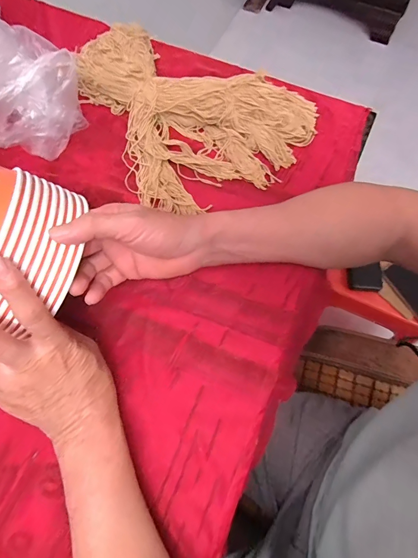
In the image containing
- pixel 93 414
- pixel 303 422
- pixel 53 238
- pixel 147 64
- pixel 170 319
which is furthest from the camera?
pixel 303 422

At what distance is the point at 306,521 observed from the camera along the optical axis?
0.497m

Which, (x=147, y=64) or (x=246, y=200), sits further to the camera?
(x=147, y=64)

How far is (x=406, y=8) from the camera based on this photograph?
1.397m

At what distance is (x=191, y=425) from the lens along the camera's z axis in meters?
0.375

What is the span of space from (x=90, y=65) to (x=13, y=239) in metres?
0.361

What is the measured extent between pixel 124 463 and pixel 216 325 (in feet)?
0.538

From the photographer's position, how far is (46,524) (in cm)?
35.6

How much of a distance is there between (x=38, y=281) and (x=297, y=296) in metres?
0.283

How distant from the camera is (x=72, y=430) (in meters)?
0.328

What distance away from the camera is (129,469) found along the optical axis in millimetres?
338

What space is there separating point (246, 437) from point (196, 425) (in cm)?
5.4

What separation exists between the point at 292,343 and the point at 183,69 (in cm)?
49.5

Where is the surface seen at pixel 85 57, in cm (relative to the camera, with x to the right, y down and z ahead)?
(-19.8, -35.5, 50.8)

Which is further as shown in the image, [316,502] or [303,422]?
[303,422]

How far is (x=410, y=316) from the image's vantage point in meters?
0.735

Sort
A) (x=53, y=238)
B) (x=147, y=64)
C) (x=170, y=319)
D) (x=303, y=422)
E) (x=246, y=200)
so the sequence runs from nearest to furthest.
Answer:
(x=53, y=238), (x=170, y=319), (x=246, y=200), (x=147, y=64), (x=303, y=422)

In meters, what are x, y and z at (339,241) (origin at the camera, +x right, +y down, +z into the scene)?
(0.150, -0.044, 0.372)

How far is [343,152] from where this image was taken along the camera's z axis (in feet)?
1.560

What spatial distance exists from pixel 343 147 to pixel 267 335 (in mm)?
307

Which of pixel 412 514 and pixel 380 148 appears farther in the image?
pixel 380 148

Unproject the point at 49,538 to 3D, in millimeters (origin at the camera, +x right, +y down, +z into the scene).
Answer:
(-152, 247, 352)

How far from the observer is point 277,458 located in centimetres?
55.1
